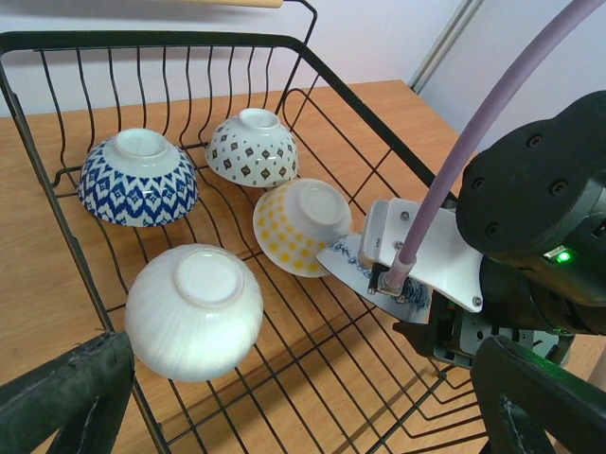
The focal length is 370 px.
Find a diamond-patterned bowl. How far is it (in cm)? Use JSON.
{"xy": [252, 147], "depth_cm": 40.5}
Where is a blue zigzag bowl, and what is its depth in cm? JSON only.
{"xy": [137, 177], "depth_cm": 32.9}
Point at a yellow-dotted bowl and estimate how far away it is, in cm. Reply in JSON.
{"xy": [301, 225], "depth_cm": 36.5}
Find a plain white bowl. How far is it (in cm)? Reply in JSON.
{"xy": [194, 310], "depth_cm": 26.9}
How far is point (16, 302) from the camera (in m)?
0.310
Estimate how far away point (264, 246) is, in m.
0.376
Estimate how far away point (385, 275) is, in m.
0.218
